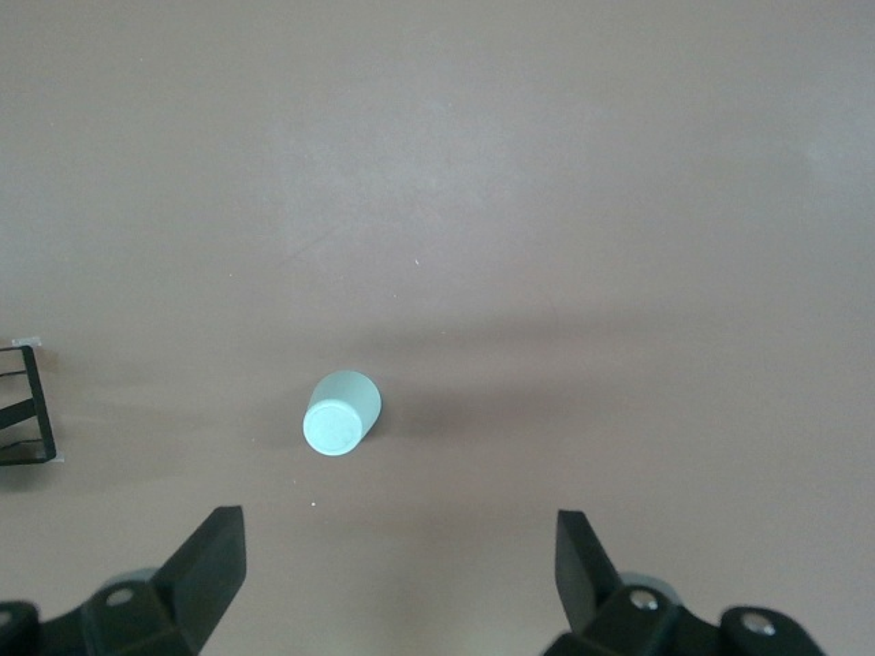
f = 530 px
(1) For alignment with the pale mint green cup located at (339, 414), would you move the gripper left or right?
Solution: Left
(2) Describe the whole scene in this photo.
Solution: A pale mint green cup-like object sits on a plain, slightly shiny beige-grey surface. Two black gripper fingers reach in from the bottom corners, and part of a black frame shows at the left edge.
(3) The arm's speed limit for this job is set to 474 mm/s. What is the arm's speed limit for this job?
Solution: 474 mm/s
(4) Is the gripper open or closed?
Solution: It is open.
